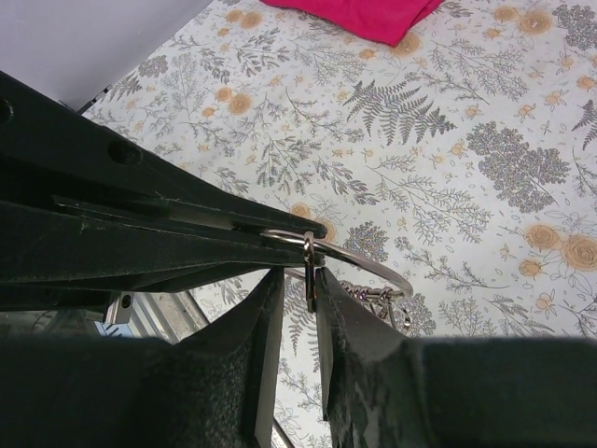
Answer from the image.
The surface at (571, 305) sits three hundred sixty-eight millimetres from the camera.
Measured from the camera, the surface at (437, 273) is four hundred thirteen millimetres away.
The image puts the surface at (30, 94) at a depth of ninety-four millimetres.
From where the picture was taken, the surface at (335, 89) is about five hundred forty millimetres away.
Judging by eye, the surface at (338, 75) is five hundred forty-seven millimetres from the camera.
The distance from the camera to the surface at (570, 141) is four hundred twenty-five millimetres.
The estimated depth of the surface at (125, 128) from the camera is six hundred twenty-eight millimetres.
